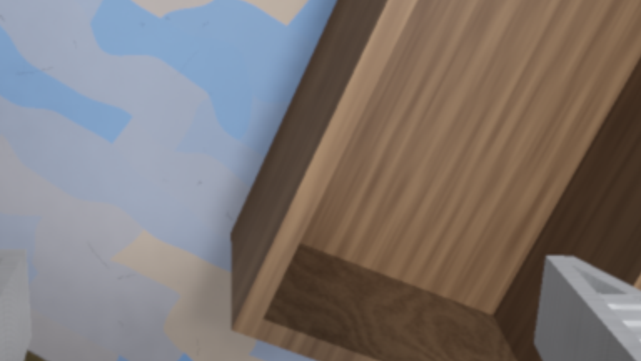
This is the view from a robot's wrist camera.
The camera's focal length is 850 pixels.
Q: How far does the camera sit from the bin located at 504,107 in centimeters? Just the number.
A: 28.4
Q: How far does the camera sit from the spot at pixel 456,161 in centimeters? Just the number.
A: 29.0
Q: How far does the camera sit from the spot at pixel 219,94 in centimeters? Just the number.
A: 28.6
